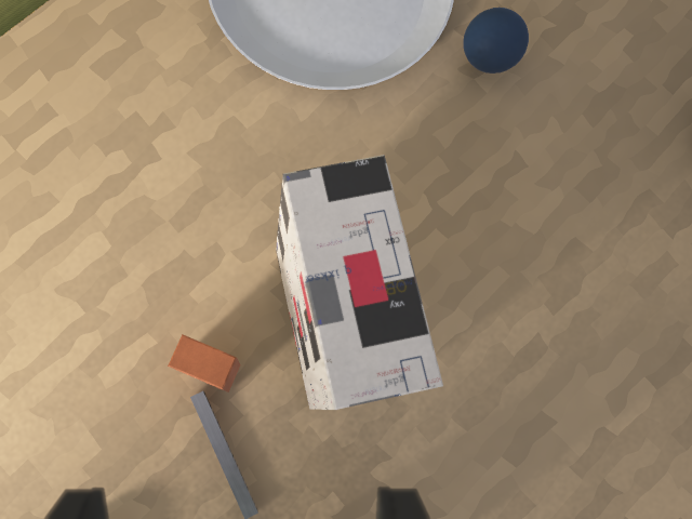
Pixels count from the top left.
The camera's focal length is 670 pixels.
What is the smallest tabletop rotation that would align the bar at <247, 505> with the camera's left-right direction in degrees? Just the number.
63

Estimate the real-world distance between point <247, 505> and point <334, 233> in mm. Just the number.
195

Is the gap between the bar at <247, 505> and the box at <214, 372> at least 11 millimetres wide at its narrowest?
no

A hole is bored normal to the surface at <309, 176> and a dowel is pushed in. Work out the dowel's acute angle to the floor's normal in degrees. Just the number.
0

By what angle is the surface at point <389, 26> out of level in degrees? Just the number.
0

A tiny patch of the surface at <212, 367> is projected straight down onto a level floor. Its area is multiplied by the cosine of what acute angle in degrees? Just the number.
0

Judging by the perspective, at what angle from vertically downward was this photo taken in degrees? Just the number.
14

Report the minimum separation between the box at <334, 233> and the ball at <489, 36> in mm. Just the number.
147

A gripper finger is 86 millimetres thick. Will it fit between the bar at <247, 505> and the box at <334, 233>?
no

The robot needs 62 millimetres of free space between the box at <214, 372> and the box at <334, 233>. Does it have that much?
no

